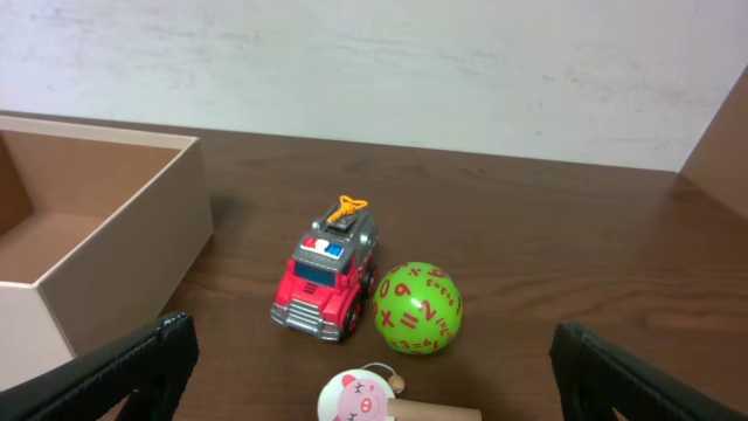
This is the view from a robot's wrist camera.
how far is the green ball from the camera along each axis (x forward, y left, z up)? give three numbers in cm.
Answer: [25.2, -3.1, -5.8]
